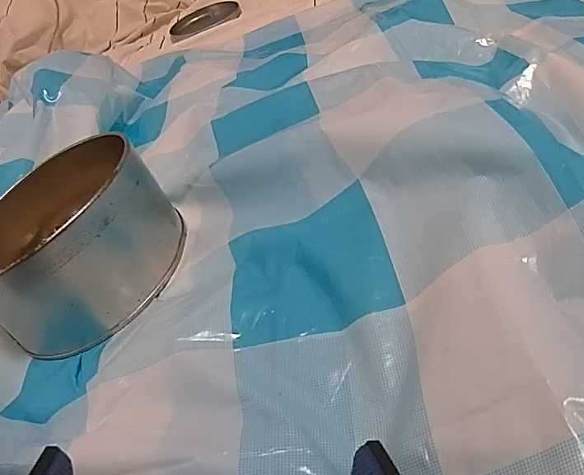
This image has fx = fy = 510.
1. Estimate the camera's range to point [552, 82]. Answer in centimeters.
18.6 cm.
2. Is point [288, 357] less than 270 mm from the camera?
Yes.
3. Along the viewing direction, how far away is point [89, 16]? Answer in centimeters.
77.0 cm.
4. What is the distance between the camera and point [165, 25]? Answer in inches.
29.2 in.
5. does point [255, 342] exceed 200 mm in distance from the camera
No.
